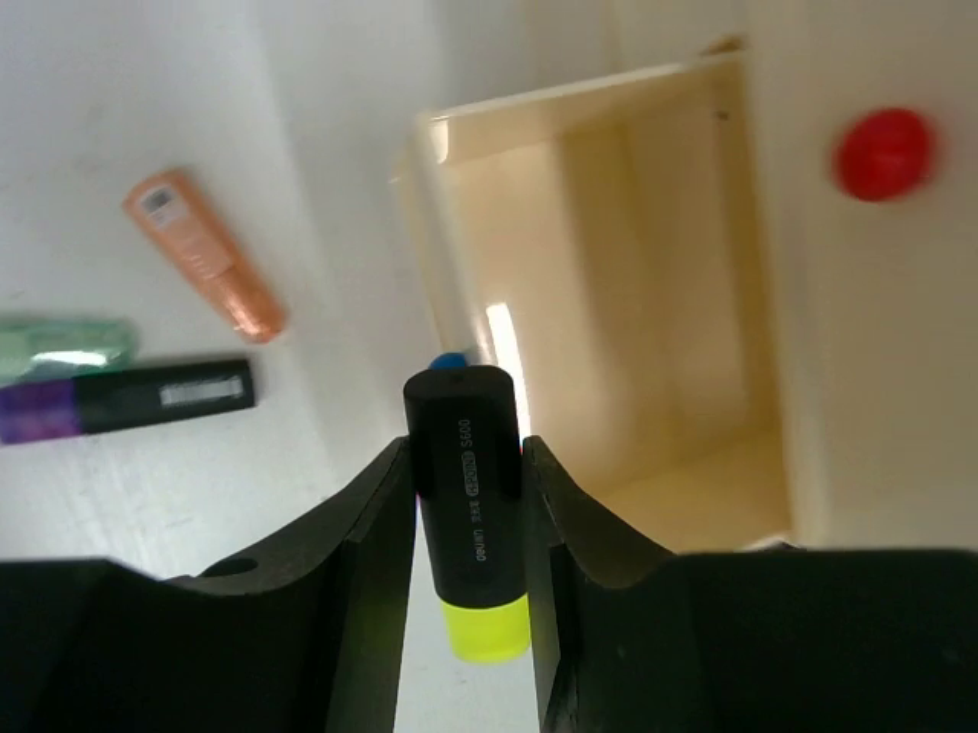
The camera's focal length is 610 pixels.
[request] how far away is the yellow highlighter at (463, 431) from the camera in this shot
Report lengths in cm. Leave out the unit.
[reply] 13.0
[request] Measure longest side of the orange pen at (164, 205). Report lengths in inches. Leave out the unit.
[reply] 3.3
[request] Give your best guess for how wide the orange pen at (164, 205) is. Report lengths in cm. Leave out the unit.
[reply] 2.7
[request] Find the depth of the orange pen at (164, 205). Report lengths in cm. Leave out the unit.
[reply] 25.7
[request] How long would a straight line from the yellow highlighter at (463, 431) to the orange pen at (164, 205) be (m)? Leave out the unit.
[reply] 0.203
